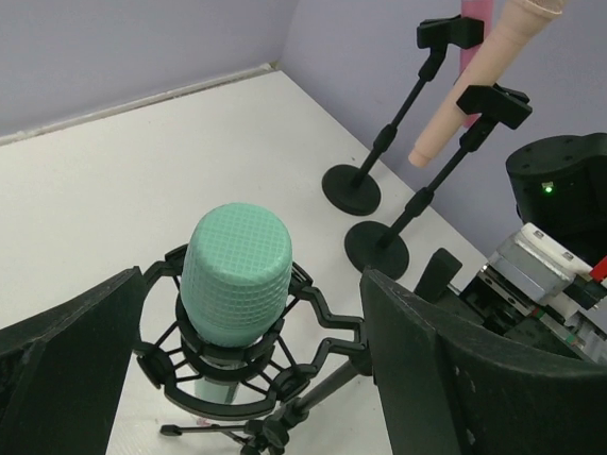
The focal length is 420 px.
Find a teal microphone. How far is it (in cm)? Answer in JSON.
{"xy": [235, 281], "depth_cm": 14.5}
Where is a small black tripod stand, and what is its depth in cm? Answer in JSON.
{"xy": [268, 435], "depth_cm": 33.1}
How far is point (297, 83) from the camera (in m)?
0.943
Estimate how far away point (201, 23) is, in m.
0.713
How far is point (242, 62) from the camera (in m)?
0.869
